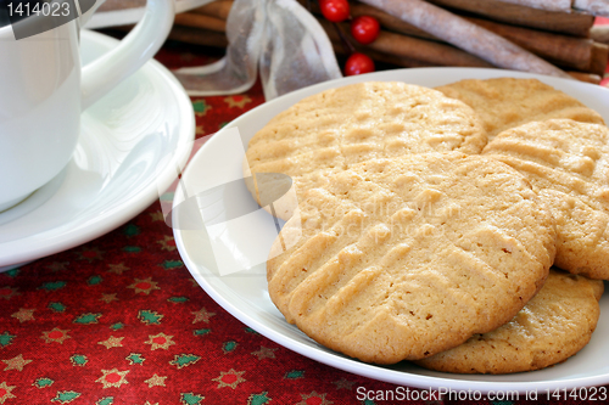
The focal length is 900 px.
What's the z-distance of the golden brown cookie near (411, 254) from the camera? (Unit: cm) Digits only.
22.5

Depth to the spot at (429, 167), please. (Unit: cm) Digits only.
24.7

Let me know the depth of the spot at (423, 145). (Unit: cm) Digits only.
26.4

